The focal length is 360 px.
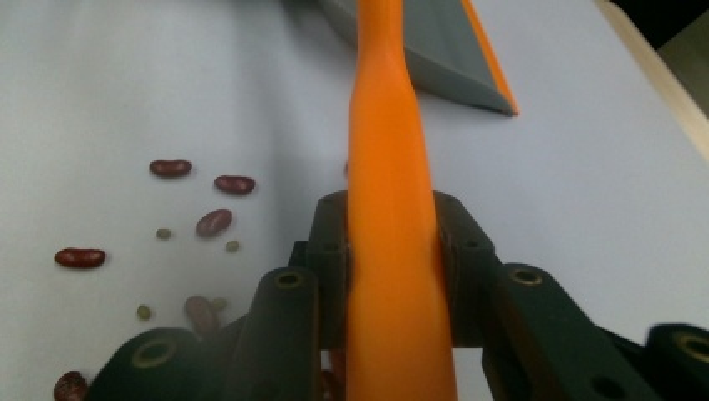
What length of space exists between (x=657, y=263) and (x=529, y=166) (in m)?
0.09

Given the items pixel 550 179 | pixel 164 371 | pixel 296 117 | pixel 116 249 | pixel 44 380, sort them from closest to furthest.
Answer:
pixel 164 371 < pixel 44 380 < pixel 116 249 < pixel 296 117 < pixel 550 179

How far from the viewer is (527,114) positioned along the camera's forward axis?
24.8cm

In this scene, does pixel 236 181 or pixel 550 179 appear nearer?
pixel 236 181

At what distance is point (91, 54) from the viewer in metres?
0.17

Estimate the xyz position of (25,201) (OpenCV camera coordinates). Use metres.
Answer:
(-0.121, 0.001, 0.133)

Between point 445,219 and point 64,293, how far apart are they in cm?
12.7

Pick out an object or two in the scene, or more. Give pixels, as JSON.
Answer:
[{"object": "dustpan", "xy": [418, 50]}, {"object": "brush", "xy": [388, 167]}]

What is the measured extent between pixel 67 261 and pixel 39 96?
8.3 cm

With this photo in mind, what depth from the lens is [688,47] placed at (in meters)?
1.13

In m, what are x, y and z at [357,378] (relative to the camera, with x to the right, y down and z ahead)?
(0.001, 0.035, 0.070)

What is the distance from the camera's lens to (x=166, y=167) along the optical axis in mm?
152

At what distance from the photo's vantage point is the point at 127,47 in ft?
0.60

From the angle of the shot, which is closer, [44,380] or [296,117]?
[44,380]

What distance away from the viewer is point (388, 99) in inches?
3.56

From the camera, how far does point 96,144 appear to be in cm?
15.2

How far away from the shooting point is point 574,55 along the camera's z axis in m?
0.31

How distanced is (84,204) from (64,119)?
0.04 m
